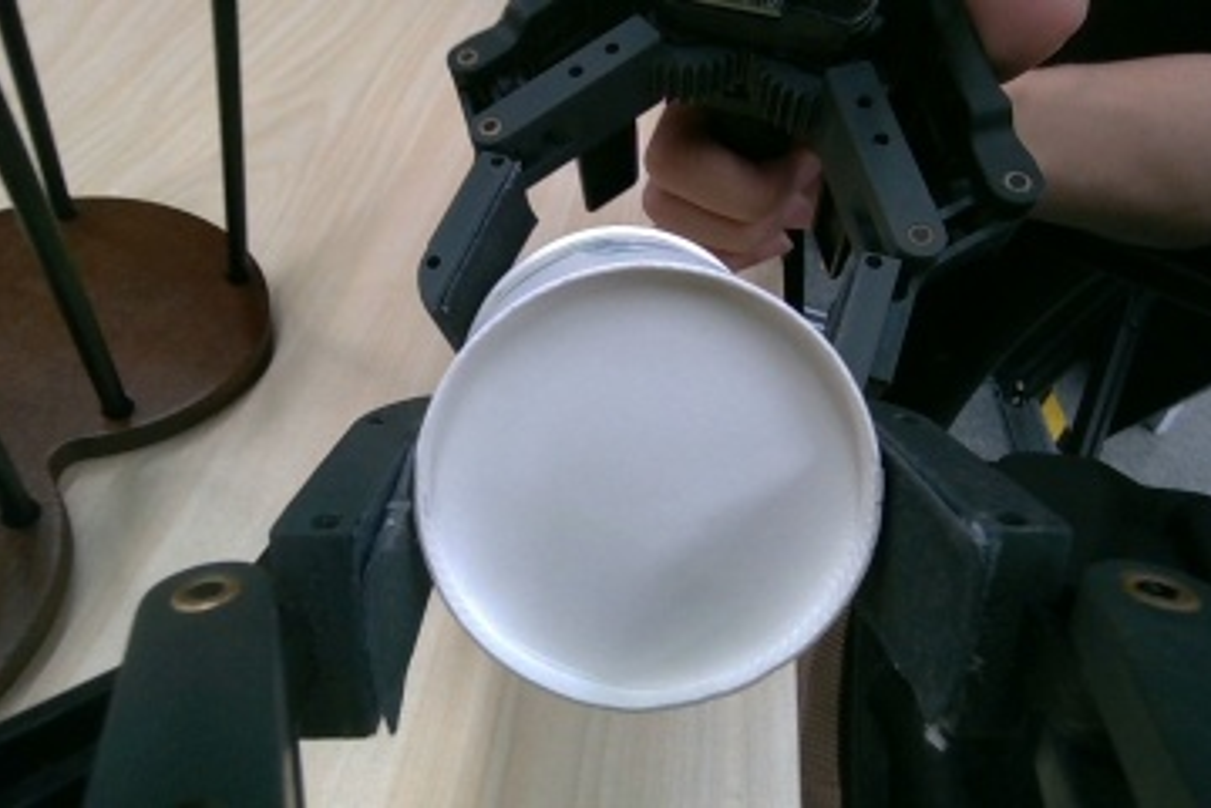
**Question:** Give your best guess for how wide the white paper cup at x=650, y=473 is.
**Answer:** 5.1 cm

